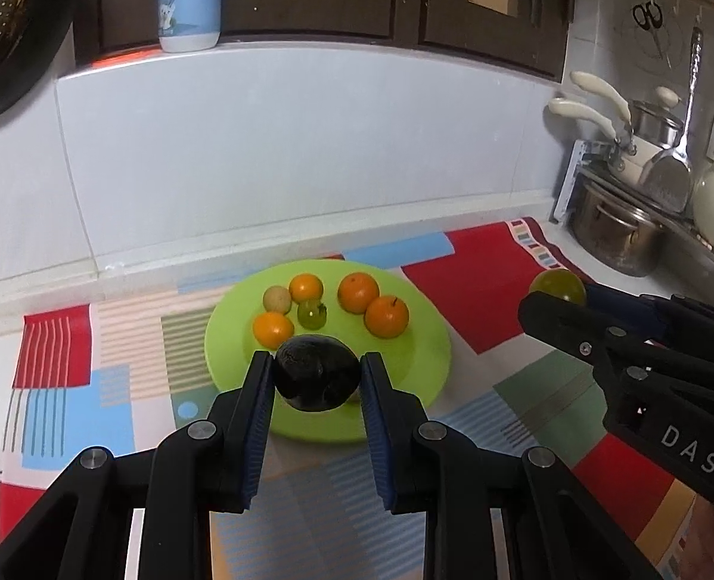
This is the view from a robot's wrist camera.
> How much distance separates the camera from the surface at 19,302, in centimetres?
26.3
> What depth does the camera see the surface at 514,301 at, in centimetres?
41.1
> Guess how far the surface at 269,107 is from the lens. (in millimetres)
302
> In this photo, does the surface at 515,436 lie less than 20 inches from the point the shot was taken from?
yes
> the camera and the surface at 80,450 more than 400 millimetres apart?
no
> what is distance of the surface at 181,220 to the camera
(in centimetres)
32.9
